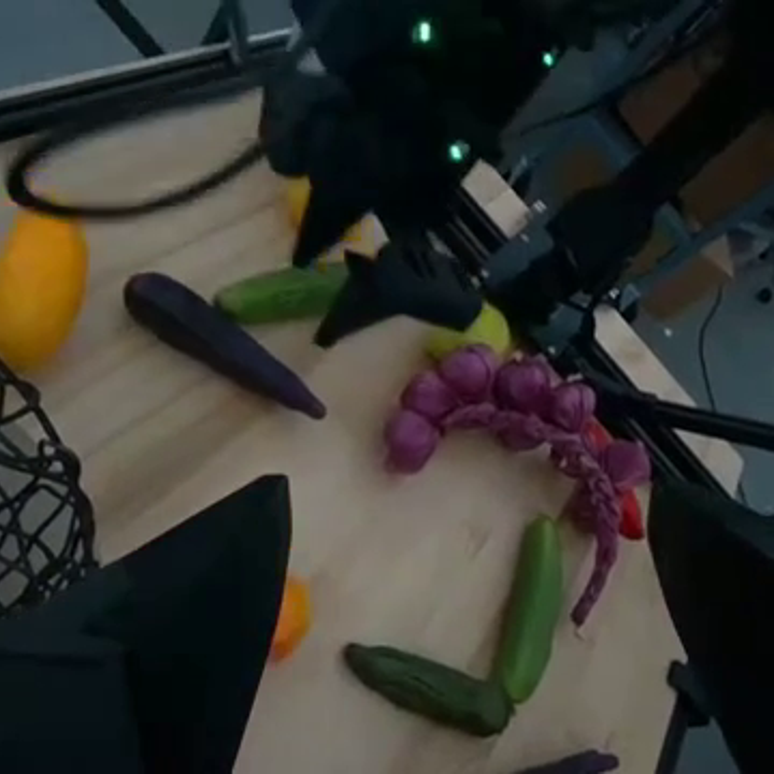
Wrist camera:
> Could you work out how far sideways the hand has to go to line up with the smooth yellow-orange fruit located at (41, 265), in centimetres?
left 24.1
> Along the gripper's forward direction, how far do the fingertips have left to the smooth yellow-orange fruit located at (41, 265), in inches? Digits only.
12.9
